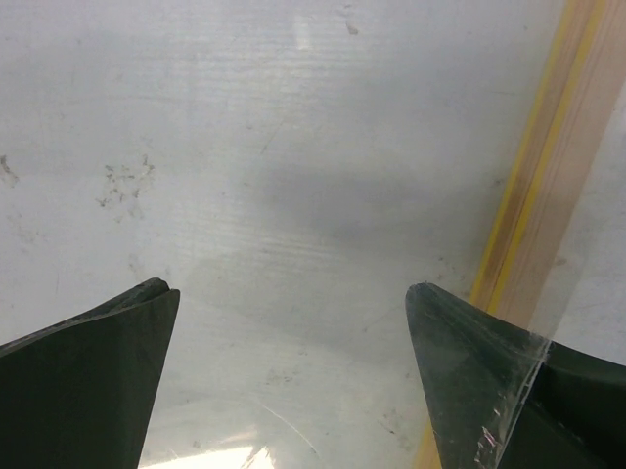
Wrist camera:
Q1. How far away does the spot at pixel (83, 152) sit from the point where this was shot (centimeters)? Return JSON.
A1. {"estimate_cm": 20.1}

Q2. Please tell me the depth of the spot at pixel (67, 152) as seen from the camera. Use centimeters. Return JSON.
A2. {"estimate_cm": 20.2}

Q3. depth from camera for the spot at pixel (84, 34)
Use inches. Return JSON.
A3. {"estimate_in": 7.2}

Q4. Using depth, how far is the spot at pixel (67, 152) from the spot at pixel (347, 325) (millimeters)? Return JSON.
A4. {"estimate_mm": 162}

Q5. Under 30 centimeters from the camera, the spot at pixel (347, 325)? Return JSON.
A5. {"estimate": true}

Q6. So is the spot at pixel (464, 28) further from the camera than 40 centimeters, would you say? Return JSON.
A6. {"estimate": false}

